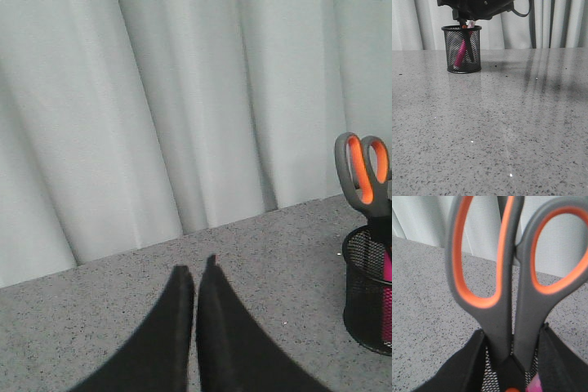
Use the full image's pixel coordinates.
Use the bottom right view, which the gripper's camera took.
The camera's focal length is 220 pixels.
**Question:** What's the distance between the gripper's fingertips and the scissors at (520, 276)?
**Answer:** 42 millimeters

